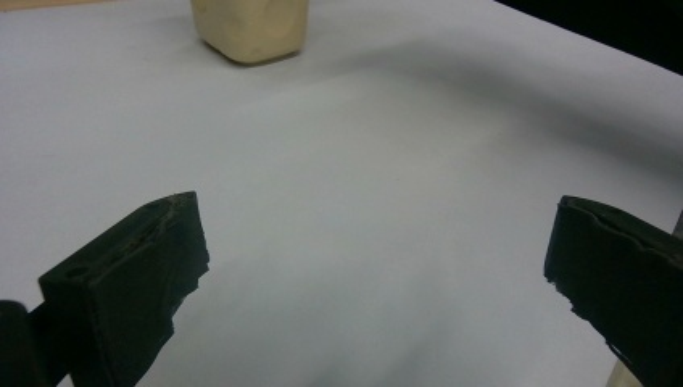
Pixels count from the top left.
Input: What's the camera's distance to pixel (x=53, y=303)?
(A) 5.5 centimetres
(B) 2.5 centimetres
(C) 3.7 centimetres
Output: A
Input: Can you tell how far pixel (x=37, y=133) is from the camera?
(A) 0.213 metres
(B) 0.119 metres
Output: A
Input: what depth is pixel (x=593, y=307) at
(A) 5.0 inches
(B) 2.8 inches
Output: B
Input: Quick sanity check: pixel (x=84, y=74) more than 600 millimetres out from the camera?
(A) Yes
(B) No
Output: B
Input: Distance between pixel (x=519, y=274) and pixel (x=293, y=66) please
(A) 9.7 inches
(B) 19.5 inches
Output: A
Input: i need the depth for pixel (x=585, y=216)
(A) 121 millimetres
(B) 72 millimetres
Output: B
